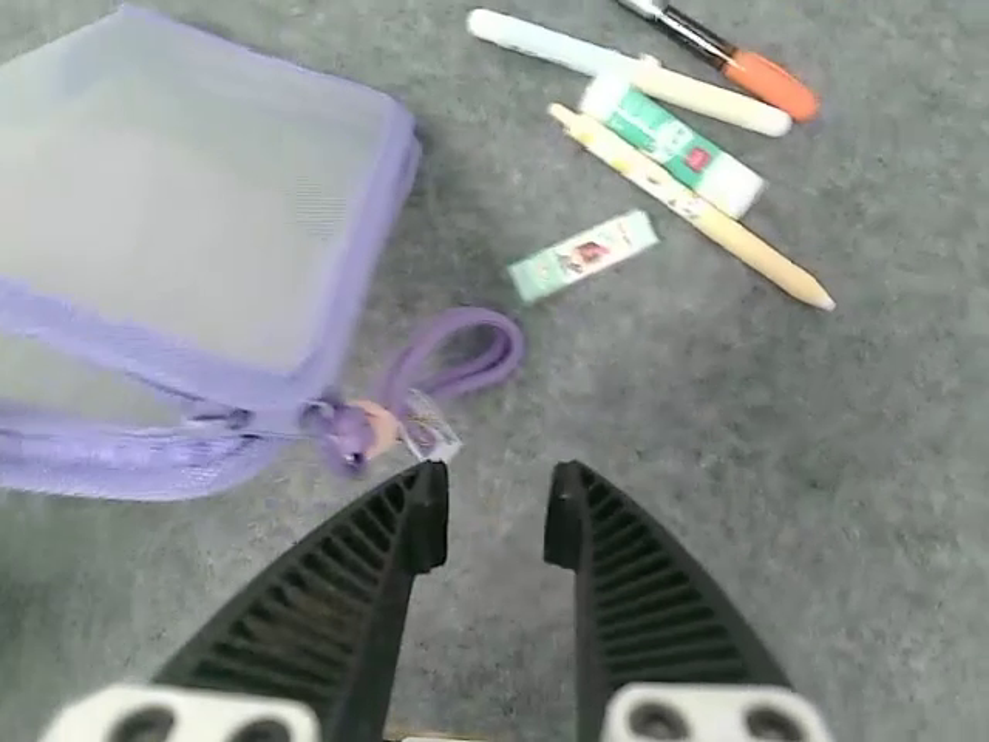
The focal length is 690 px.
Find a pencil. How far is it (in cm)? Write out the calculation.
Location: (696, 209)
Edges: (551, 105), (831, 308)
Apparent span = √((831 - 551)² + (308 - 105)²) = 346 px
True span ≈ 14.2 cm
Distance from the camera = focal length × true span / apparent span = 690 × 14.2 / 346 = 28.3 cm
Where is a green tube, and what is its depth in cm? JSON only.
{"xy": [666, 142], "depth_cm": 28.5}
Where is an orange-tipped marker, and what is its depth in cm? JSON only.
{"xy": [727, 54], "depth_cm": 29.2}
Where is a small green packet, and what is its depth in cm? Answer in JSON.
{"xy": [584, 255], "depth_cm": 28.7}
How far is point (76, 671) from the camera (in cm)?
26.9
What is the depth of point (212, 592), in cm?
27.2
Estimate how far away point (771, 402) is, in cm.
28.2
